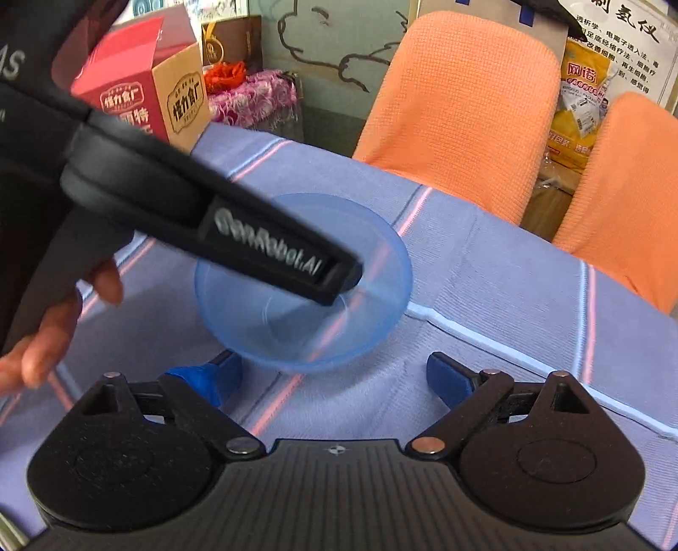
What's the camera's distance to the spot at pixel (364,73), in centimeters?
Roughly 108.7cm.
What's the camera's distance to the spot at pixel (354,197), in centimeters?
Roughly 25.6cm.
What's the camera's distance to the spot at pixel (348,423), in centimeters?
Roughly 14.9cm.
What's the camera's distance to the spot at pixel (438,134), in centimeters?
Roughly 57.8cm.
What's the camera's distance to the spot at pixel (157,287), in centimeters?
Roughly 19.4cm.
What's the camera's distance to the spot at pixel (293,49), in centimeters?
Roughly 113.2cm.
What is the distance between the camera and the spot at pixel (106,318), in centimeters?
Roughly 17.6cm.
